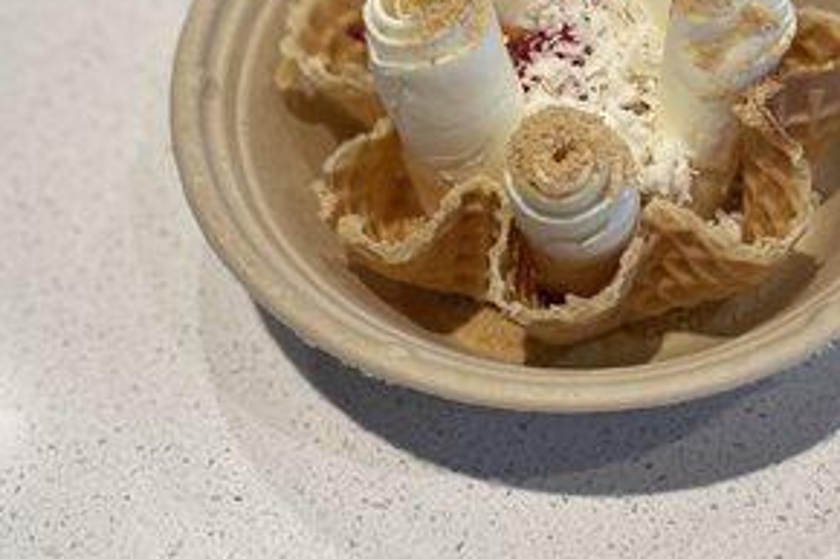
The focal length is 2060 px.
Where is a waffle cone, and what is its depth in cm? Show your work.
Location: (485, 209)
Opposite edges: (317, 186), (832, 134)
Span in pixels = sqrt((832 - 317)^2 + (186 - 134)^2) = 518 px
Real span: about 12.1 cm
Depth = focal length * real span / span in pixels = 2060 * 12.1 / 518 = 48.1 cm
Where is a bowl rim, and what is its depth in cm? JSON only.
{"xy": [569, 380], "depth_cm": 44.4}
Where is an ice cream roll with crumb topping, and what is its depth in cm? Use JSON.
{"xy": [722, 56], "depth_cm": 47.2}
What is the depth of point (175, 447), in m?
0.490
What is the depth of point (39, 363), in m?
0.506
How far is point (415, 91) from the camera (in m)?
0.469
